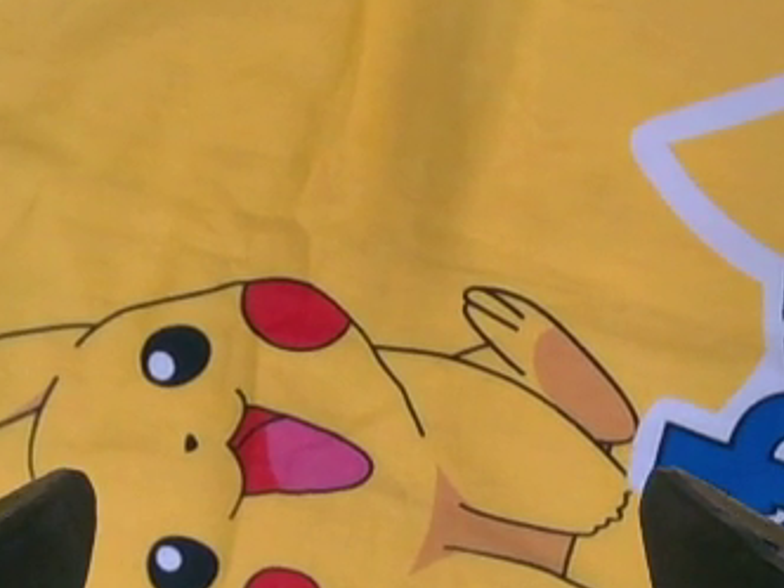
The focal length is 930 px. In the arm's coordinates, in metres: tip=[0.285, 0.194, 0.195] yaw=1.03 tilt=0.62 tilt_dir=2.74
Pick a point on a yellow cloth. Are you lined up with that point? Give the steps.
Yellow cloth: pixel (38, 53)
Where the gripper would land, going straight down: (424, 284)
Offset right in the image ≈ -0.131 m
Offset up in the image ≈ 0.076 m
Image right, in the arm's axes = (cos(yaw), sin(yaw)) = (cos(1.03), sin(1.03)) = (0.515, 0.857)
Image up, in the arm's axes = (-sin(yaw), cos(yaw)) = (-0.857, 0.515)
Move = offset right × image right + offset up × image up = -0.131 × (0.515, 0.857) + 0.076 × (-0.857, 0.515) = (-0.133, -0.073) m
New position = tip + move = (0.285, 0.194) + (-0.133, -0.073) = (0.152, 0.121) m
Distance to move = √((-0.133)² + (-0.073)²) = 0.152 m
Lined up (within 0.02 m)? 0.152 ≥ 0.02, so no
